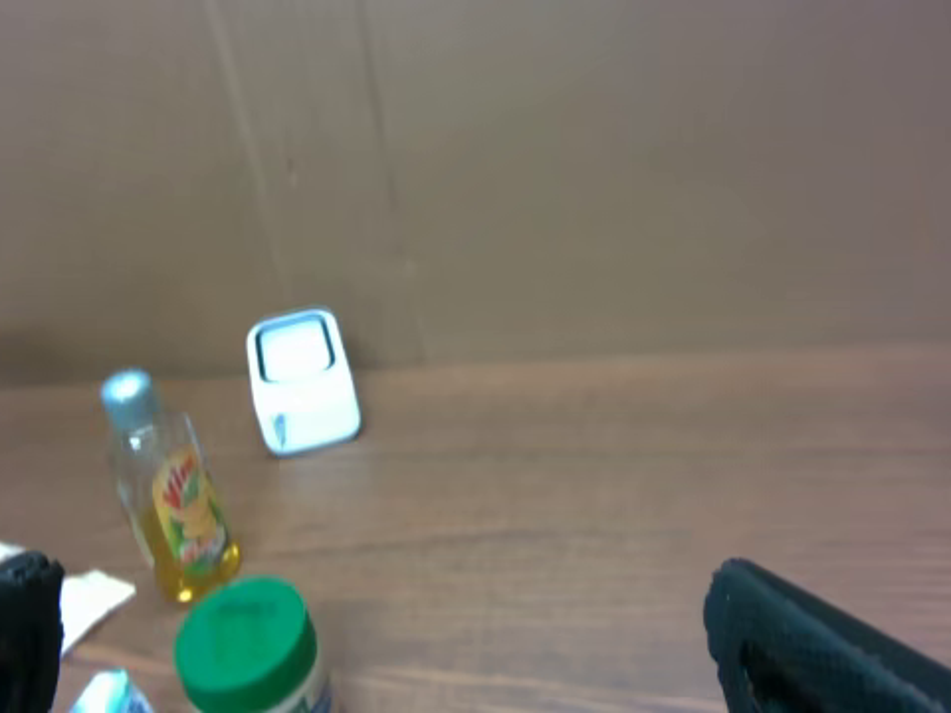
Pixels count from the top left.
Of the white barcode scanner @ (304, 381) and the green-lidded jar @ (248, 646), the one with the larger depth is the white barcode scanner.
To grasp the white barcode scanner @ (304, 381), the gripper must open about 9.2 cm.
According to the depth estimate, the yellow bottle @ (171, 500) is 41.4 cm from the camera.
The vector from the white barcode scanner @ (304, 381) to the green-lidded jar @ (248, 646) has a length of 30.1 cm.
